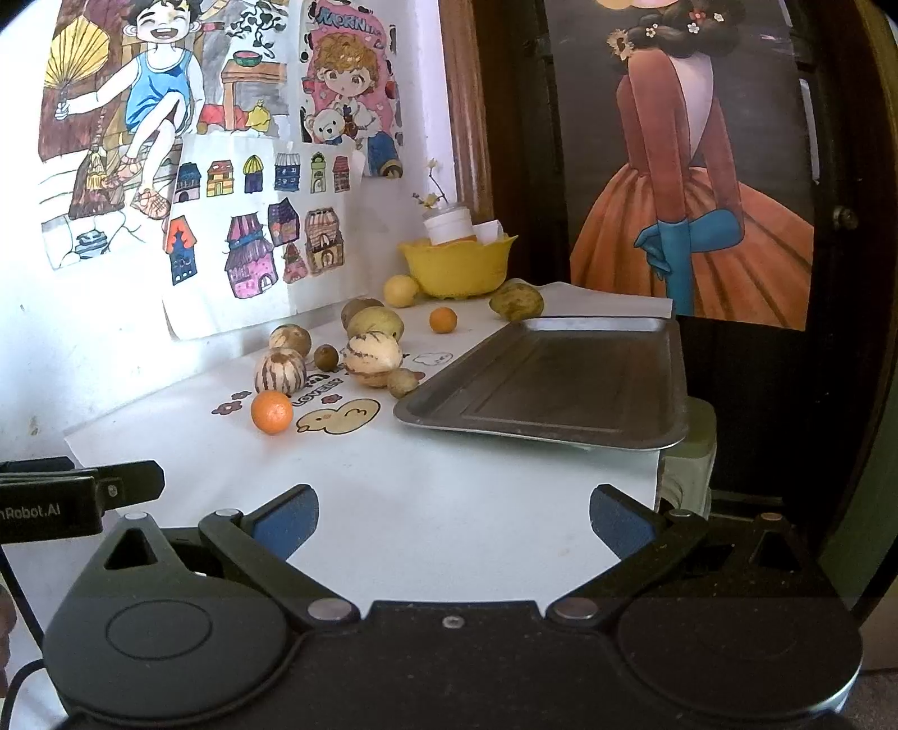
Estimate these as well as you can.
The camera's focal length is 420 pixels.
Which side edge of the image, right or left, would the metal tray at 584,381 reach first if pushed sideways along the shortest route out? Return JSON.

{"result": "right"}

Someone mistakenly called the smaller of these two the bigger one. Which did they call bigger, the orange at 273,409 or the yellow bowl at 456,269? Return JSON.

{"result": "the orange"}

